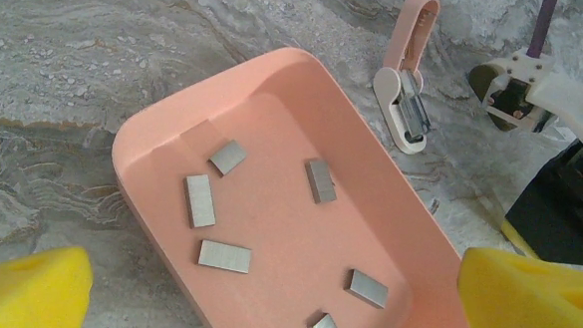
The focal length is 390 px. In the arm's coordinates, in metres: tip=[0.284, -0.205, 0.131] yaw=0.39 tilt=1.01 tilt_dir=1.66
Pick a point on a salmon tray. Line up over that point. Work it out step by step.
Salmon tray: at (195, 118)
Spot straight below the gripper: (171, 301)
Error right in the image ≈ 0.001 m
Error up in the image ≈ 0.096 m
Image right, in the arm's axes = (cos(yaw), sin(yaw)) = (cos(0.39), sin(0.39)) = (0.925, 0.380)
Image up, in the arm's axes = (-sin(yaw), cos(yaw)) = (-0.380, 0.925)
Move = error right × image right + error up × image up = 0.001 × (0.925, 0.380) + 0.096 × (-0.380, 0.925) = (-0.036, 0.089) m
Goal = tip + move = (0.284, -0.205) + (-0.036, 0.089) = (0.248, -0.116) m
Length of the move = √((-0.036)² + 0.089²) = 0.096 m
Lined up before moving (within 0.02 m)? 0.096 ≥ 0.02, so no
